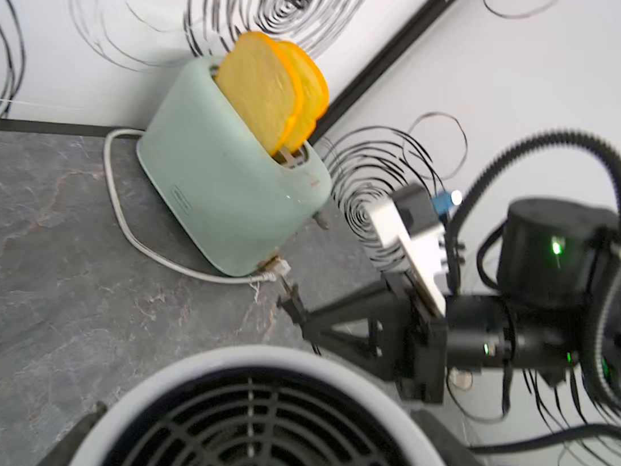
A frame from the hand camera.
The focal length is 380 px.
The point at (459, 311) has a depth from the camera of 32.3 cm.
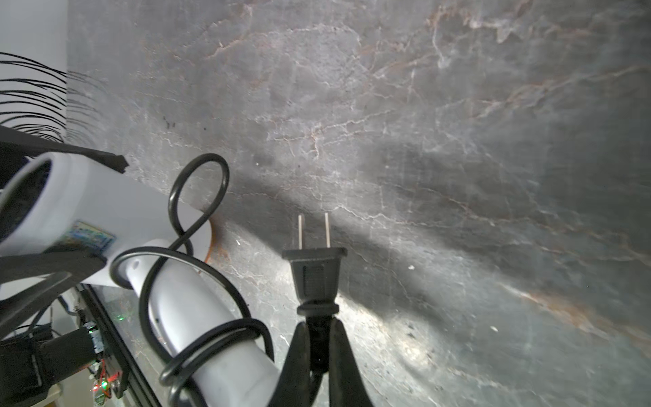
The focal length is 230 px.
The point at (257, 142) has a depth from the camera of 18.9 cm.
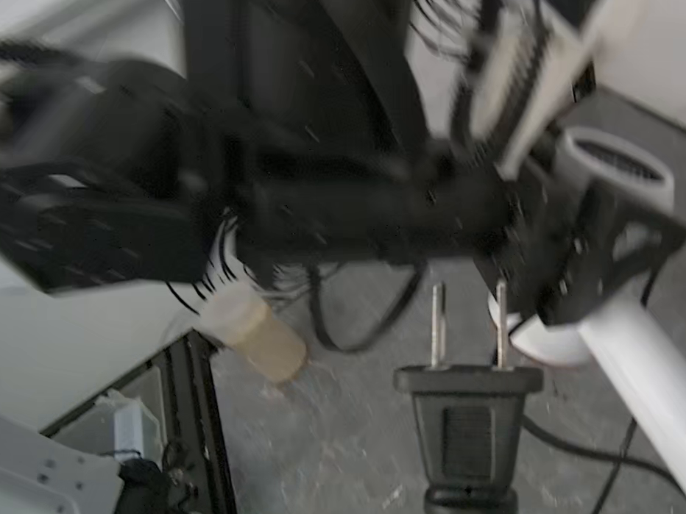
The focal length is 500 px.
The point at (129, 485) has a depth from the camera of 49.8 cm.
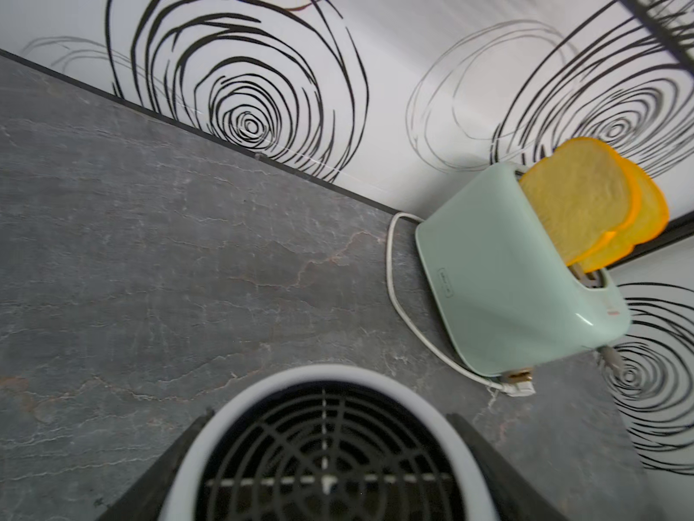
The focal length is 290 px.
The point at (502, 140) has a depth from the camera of 44.5 cm.
